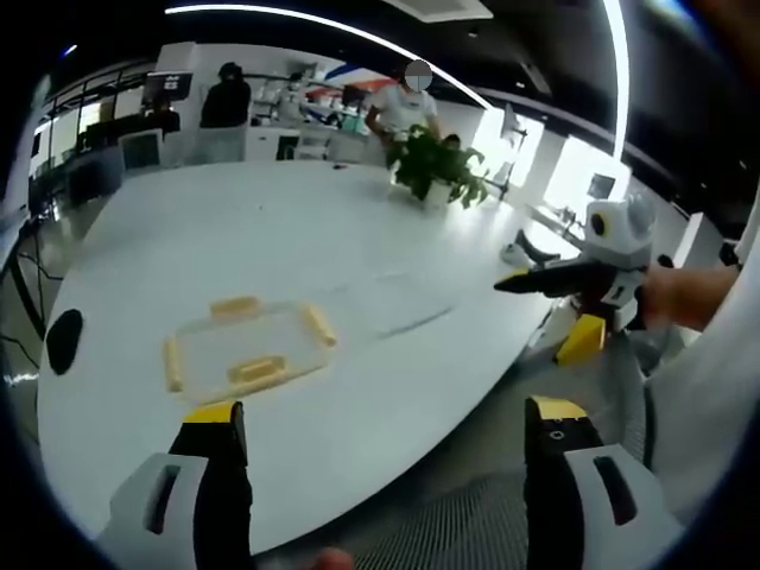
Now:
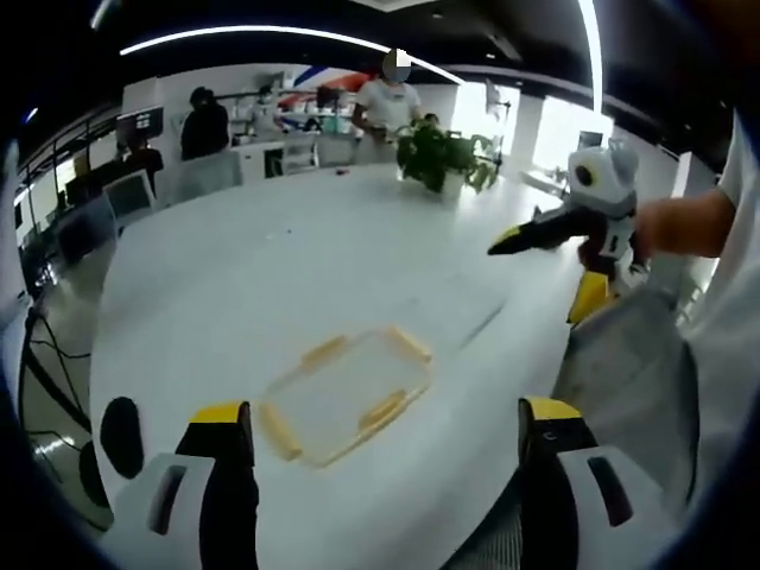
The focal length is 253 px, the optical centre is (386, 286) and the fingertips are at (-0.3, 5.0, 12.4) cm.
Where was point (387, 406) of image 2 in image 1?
[259, 367]
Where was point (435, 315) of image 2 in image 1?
[361, 305]
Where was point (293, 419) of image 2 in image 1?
[187, 360]
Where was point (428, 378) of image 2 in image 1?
[325, 358]
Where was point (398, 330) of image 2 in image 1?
[312, 310]
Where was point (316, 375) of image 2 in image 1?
[221, 329]
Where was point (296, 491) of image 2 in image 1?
[165, 419]
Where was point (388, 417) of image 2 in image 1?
[267, 380]
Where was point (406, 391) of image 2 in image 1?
[289, 361]
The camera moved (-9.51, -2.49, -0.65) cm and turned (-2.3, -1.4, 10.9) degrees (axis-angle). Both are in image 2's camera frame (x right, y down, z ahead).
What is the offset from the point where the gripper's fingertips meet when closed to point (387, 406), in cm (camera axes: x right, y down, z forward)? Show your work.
In image 1: (259, 367)
Lens distortion: too large to triangulate
Estimated depth ≈ 21.5 cm
Right of the camera ≈ 0.1 cm
Down from the camera ≈ 11.1 cm
Offset = (right, down, depth) - fingertips = (0.1, 11.1, 21.5) - (-0.3, 5.0, 12.4) = (0.4, 6.1, 9.1) cm
Between the fingers? no
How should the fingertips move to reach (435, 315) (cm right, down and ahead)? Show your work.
In image 1: (361, 305)
Lens distortion: small
Without the rotation = (361, 305) rotated by (2.3, 1.4, -10.9) degrees = (370, 299)
Parallax in x = 370 - 435 = -65 px
Pixels from centre = 370 - 386 = -16 px
Depth = (focal length · move right - pixels from centre · move ahead) / parallax = (253 · (-9.51) - (-16) · (-0.65)) / (-65) = (-2406.03 - 10.4) / (-65) = -2416.43 / (-65) = 37.2 cm
Right of the camera = (x - centre x) · depth / focal length = (435 - 386) · 37.2 / 253 = 7.2 cm
Down from the camera = (y - centre y) · depth / focal length = (315 - 286) · 37.2 / 253 = 4.3 cm
Offset = (right, down, depth) - fingertips = (7.2, 4.3, 37.2) - (-0.3, 5.0, 12.4) = (7.5, -0.7, 24.8) cm
Between the fingers? no
